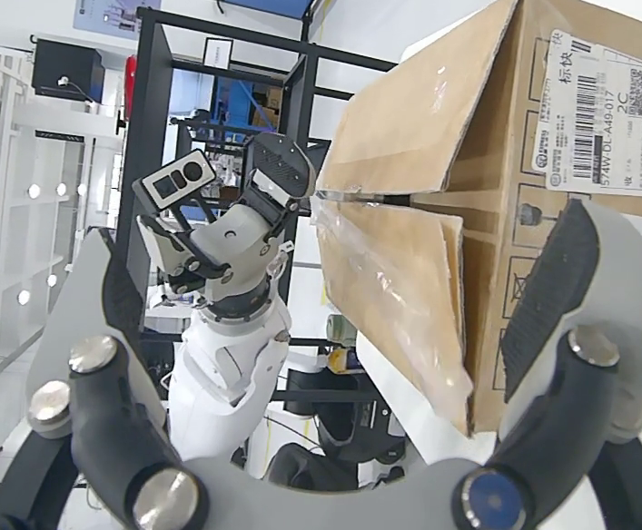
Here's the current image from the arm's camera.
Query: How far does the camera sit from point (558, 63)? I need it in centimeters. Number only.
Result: 21
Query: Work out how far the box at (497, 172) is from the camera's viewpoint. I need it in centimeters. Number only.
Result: 22
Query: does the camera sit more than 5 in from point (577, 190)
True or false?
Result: true
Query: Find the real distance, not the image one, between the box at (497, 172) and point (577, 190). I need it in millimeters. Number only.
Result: 48
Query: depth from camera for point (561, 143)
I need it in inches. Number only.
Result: 9
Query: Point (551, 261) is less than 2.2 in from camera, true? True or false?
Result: false
